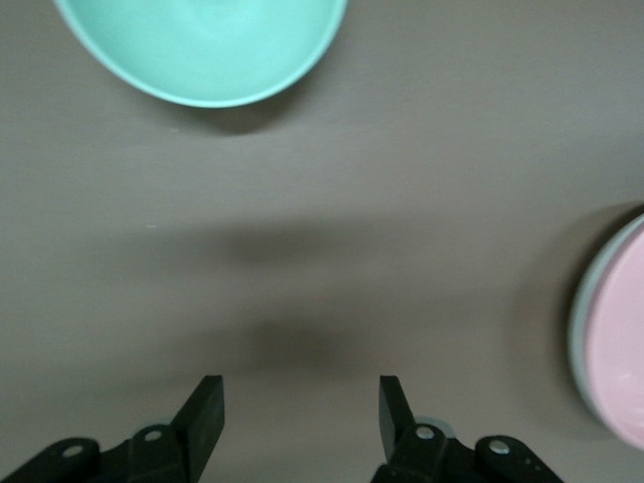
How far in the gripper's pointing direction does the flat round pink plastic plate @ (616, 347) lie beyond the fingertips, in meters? approximately 0.140 meters
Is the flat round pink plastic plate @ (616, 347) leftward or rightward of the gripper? right
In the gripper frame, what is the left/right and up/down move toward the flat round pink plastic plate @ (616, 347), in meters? 0.240 meters right, then 0.031 meters down
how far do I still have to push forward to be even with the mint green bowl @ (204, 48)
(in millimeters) approximately 75 millimeters
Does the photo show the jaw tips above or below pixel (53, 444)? above
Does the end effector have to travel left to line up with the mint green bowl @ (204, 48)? yes
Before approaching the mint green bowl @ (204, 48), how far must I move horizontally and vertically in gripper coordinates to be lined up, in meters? 0.060 meters left, then 0.170 meters up
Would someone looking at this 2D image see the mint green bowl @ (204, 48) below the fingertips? no
